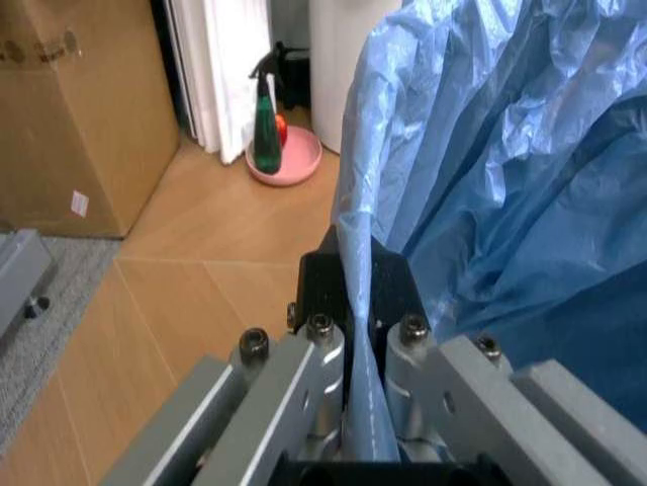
As seen in the photo, which lies farther from the camera: the blue liner near (x=362, y=304) or the spot at (x=56, y=329)?
A) the spot at (x=56, y=329)
B) the blue liner near (x=362, y=304)
Answer: A) the spot at (x=56, y=329)
Of the spot at (x=103, y=120) and the spot at (x=416, y=210), which one is farther from the camera?
A) the spot at (x=103, y=120)
B) the spot at (x=416, y=210)
Answer: A) the spot at (x=103, y=120)
Which is nearer to the camera, would you say: the spot at (x=244, y=289) or the spot at (x=523, y=43)?
A) the spot at (x=523, y=43)
B) the spot at (x=244, y=289)
Answer: A) the spot at (x=523, y=43)
Has the spot at (x=223, y=174) got more than 2000 mm of space between it and the camera?
A) Yes
B) No
Answer: B) No
distance from camera to the spot at (x=620, y=354)?
A) 264 mm
B) 88 mm
C) 127 mm
D) 183 mm
Answer: D) 183 mm
What distance is there between the blue liner near (x=362, y=304) and the spot at (x=223, y=174)?
A) 843 mm
B) 421 mm
Answer: A) 843 mm
